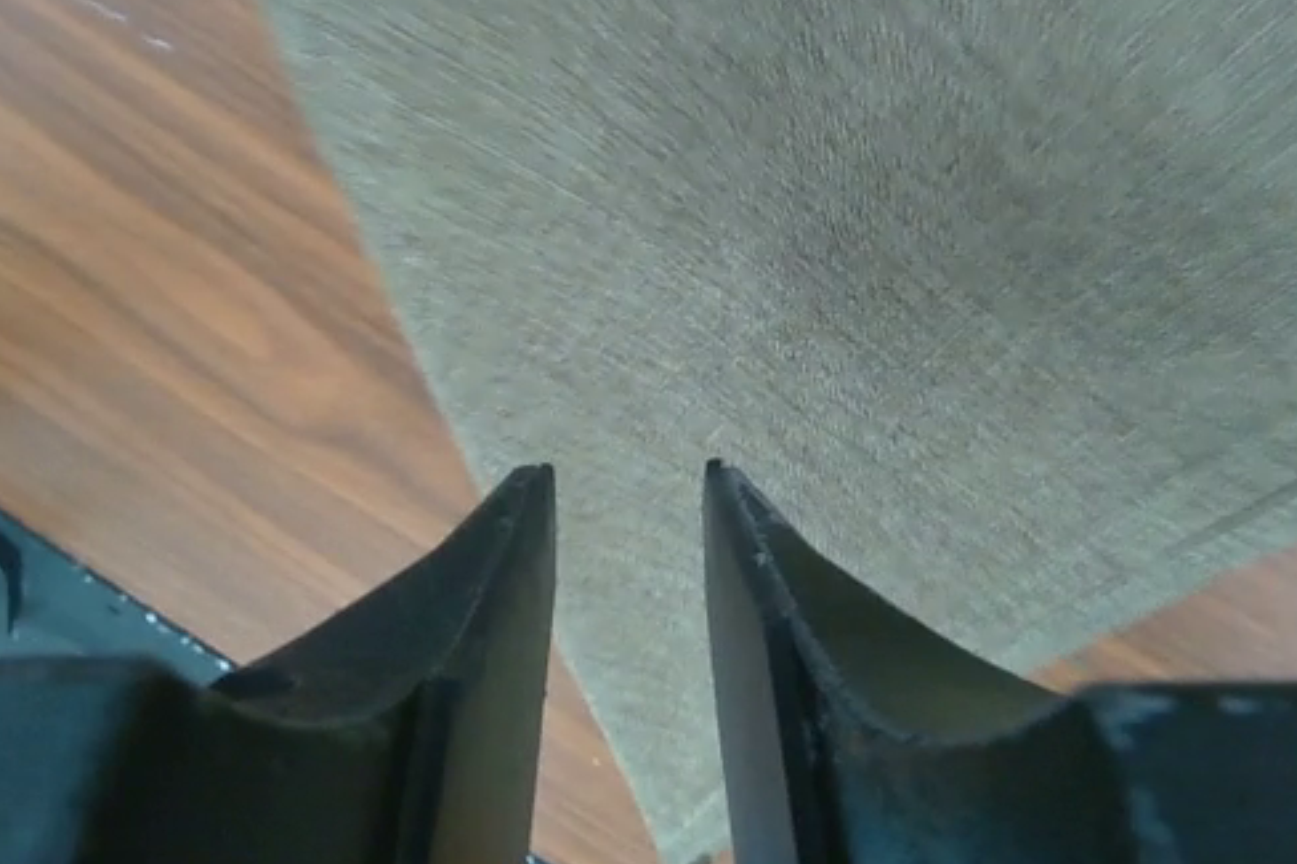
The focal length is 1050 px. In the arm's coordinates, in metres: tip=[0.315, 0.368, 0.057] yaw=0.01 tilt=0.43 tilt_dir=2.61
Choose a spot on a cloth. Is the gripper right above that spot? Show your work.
Cloth: pixel (918, 112)
Going straight down, the gripper lands at: (718, 319)
Error right in the picture ≈ 0.027 m
Error up in the picture ≈ 0.044 m
Picture right, in the arm's axes = (cos(yaw), sin(yaw)) = (cos(0.01), sin(0.01)) = (1.000, 0.010)
Picture up, in the arm's axes = (-sin(yaw), cos(yaw)) = (-0.010, 1.000)
Move = error right × picture right + error up × picture up = 0.027 × (1.000, 0.010) + 0.044 × (-0.010, 1.000) = (0.027, 0.044) m
Goal = tip + move = (0.315, 0.368) + (0.027, 0.044) = (0.342, 0.412) m
Distance to move = √(0.027² + 0.044²) = 0.052 m
Lined up (within 0.02 m)? 0.052 ≥ 0.02, so no
